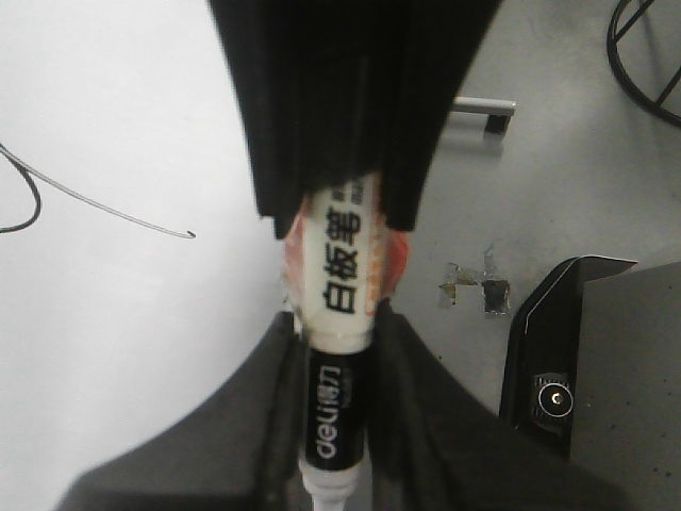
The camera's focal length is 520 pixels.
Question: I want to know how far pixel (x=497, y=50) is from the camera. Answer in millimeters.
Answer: Its depth is about 1316 millimeters.

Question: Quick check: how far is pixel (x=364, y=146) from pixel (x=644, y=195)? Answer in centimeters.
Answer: About 120.4 centimeters.

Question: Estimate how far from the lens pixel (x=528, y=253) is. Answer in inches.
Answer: It's about 43.6 inches away.

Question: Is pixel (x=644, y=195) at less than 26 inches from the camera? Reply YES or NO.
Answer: NO

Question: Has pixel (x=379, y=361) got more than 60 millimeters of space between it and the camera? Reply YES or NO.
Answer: YES

